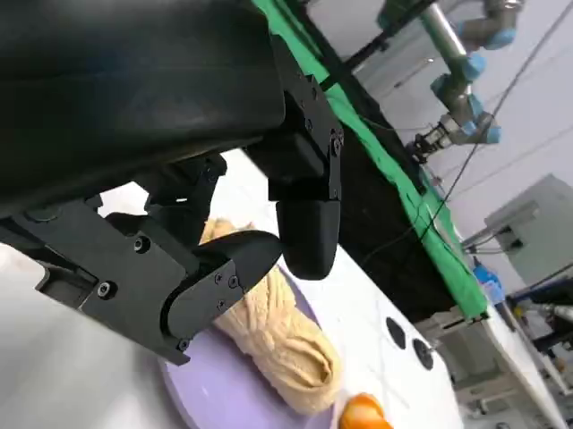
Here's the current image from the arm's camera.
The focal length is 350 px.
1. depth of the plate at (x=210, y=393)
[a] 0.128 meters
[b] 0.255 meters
b
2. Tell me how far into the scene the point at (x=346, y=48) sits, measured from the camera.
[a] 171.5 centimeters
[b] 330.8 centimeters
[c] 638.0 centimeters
a
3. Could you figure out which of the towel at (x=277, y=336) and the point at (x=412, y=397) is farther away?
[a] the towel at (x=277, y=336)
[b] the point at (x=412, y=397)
b
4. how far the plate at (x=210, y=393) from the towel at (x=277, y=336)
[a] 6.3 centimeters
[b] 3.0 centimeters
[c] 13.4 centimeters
a
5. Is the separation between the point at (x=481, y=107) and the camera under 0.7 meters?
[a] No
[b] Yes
a
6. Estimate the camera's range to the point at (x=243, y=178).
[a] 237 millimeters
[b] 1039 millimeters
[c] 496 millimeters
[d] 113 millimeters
c
